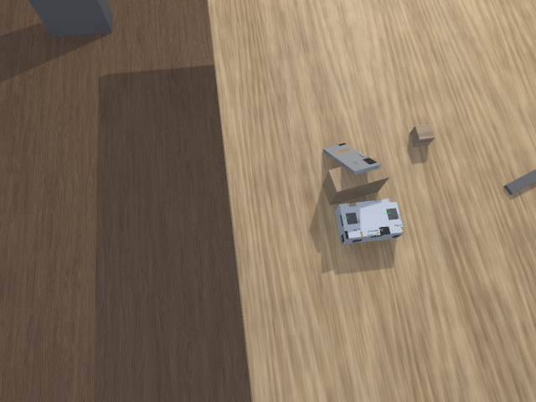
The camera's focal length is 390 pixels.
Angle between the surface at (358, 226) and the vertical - 90°
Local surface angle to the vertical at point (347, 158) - 44°
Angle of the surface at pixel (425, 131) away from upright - 90°
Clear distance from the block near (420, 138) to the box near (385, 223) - 12.2 cm
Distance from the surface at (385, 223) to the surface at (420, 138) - 17.1 cm
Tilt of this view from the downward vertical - 21°
